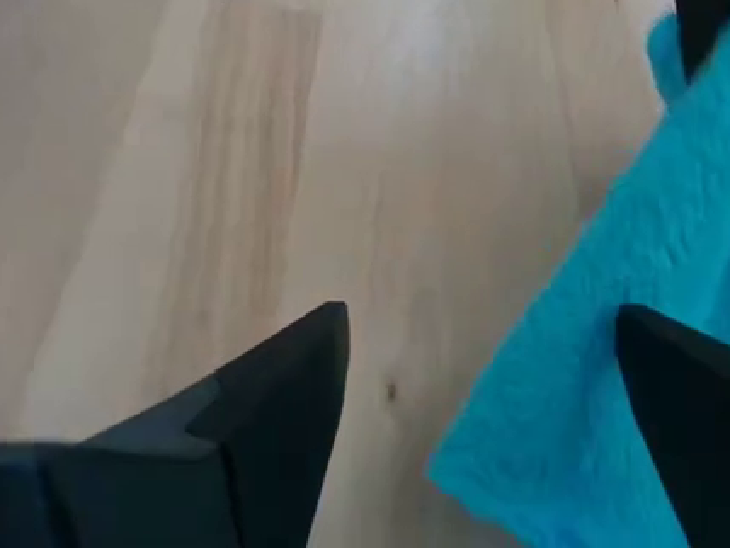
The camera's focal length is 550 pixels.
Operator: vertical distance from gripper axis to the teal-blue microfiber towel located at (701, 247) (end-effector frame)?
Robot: up 1.1 centimetres
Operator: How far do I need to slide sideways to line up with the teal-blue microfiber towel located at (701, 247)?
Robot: right 4.6 centimetres
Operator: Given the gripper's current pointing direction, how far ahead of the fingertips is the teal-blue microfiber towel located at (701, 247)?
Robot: ~1.9 centimetres
